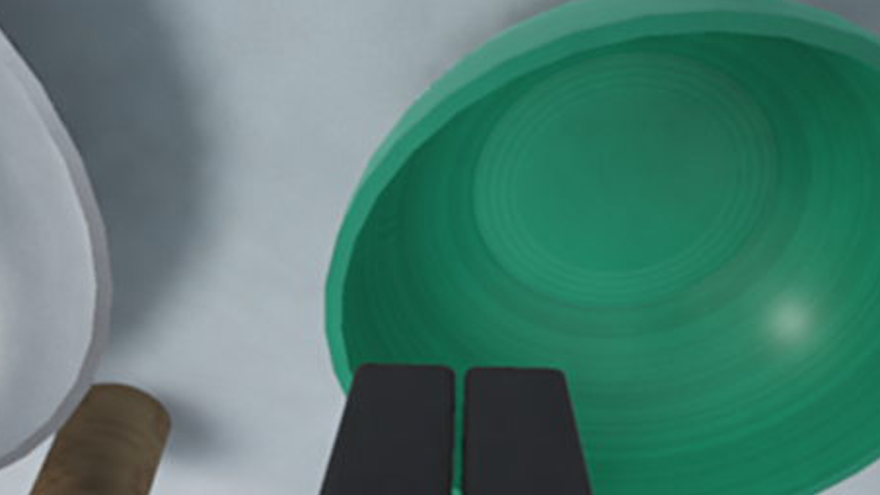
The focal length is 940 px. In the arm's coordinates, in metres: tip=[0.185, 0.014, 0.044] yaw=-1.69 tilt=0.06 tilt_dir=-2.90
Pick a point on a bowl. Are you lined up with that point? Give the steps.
Bowl: pixel (686, 244)
Going straight down, the gripper lands at: (458, 88)
Offset right in the picture ~ 0.052 m
Offset up in the picture ~ -0.055 m
Picture right, in the arm's axes = (cos(yaw), sin(yaw)) = (cos(-1.69), sin(-1.69)) = (-0.119, -0.993)
Picture up, in the arm's axes = (-sin(yaw), cos(yaw)) = (0.993, -0.119)
Move = offset right * picture right + offset up * picture up = 0.052 * (-0.119, -0.993) + (-0.055) * (0.993, -0.119) = (-0.061, -0.045) m
New position = tip + move = (0.185, 0.014) + (-0.061, -0.045) = (0.124, -0.031) m
Distance to move = sqrt((-0.061)**2 + (-0.045)**2) = 0.076 m
Lined up (within 0.02 m)? 0.076 >= 0.02, so no
